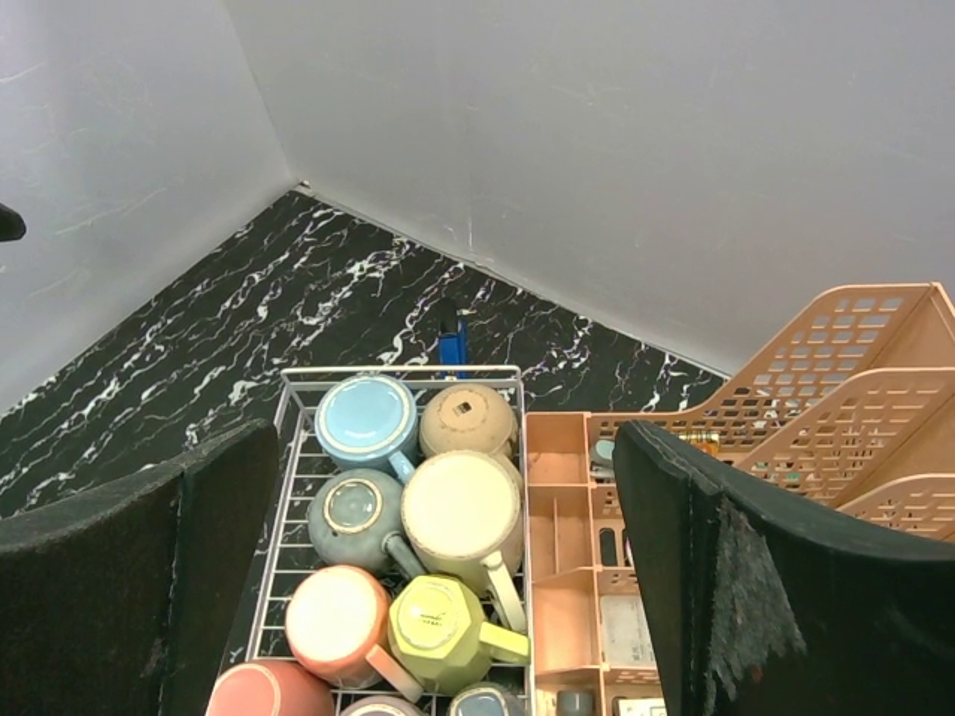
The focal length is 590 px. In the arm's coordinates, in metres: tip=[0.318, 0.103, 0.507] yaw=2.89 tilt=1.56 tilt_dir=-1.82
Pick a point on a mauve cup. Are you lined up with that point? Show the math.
Mauve cup: pixel (266, 686)
Going straight down, the gripper lands at: (505, 693)
Gap right in the image ≈ -0.175 m
Gap up in the image ≈ 0.007 m
Image right, in the arm's axes = (cos(yaw), sin(yaw)) = (cos(2.89), sin(2.89)) = (-0.969, 0.249)
Image up, in the arm's axes = (-sin(yaw), cos(yaw)) = (-0.249, -0.969)
Move = gap right * image right + gap up * image up = -0.175 * (-0.969, 0.249) + 0.007 * (-0.249, -0.969) = (0.168, -0.050) m
New position = tip + move = (0.318, 0.103) + (0.168, -0.050) = (0.486, 0.053) m
Length of the move = sqrt(0.168^2 + (-0.050)^2) = 0.175 m
Lined up (within 0.02 m)? 0.175 >= 0.02, so no
